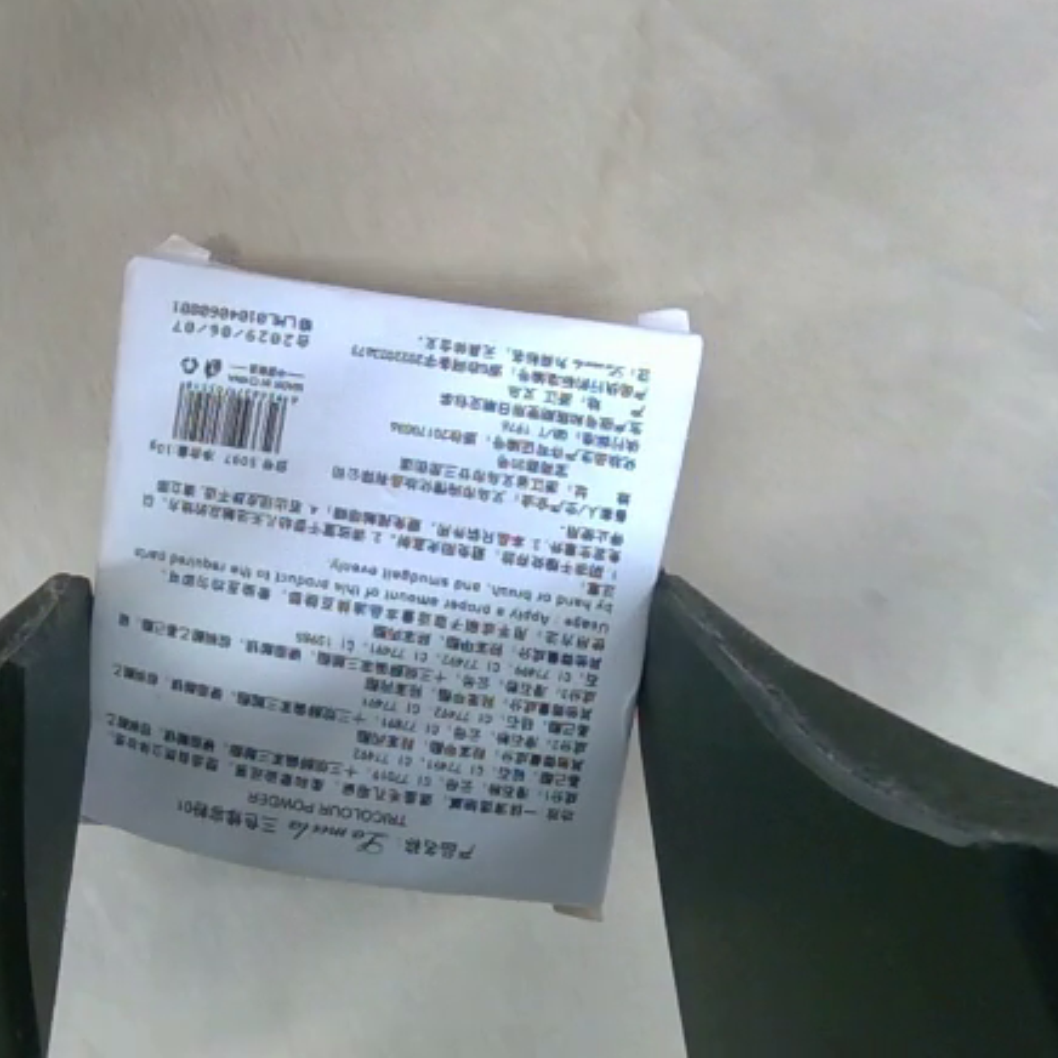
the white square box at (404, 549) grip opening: 2.8 in
